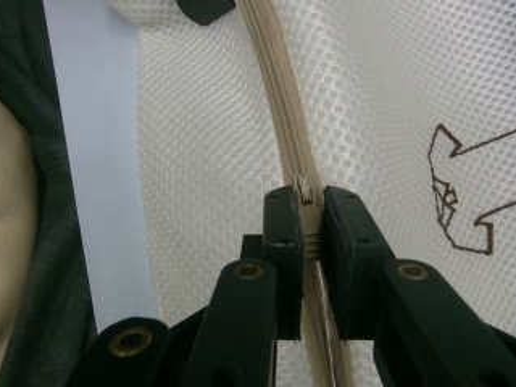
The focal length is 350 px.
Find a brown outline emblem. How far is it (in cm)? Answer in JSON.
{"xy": [484, 189], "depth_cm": 16.3}
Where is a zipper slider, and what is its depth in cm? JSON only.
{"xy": [303, 192], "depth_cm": 10.0}
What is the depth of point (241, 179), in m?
0.145
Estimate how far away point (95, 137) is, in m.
0.161
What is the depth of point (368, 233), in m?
0.078
